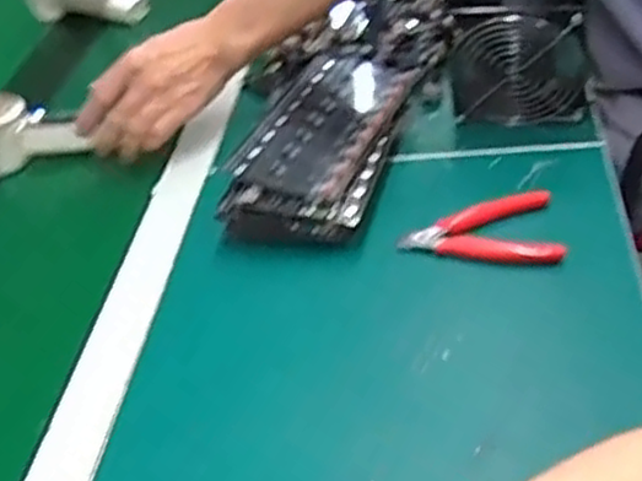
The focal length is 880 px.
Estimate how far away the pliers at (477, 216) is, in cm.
66.6
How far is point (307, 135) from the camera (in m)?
0.735
